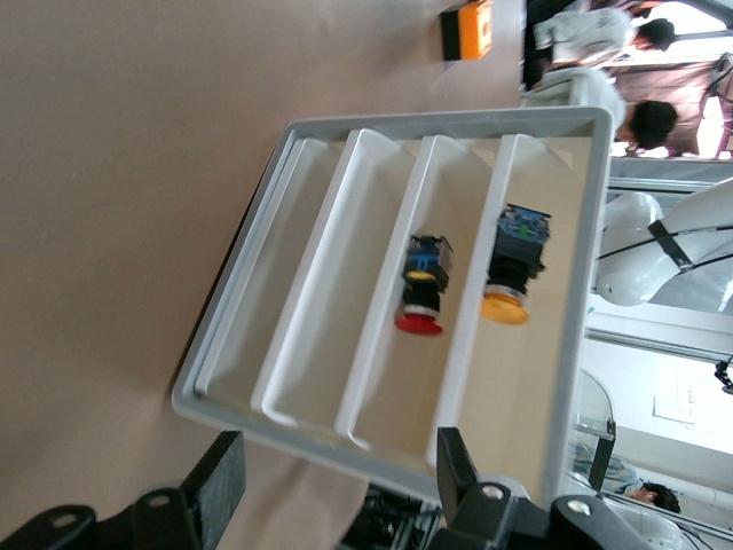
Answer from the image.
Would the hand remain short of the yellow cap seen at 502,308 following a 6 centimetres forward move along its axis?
Yep.
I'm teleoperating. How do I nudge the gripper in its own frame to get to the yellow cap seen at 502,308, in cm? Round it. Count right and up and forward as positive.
(10, 3, 14)
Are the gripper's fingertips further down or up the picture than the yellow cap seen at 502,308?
Down.
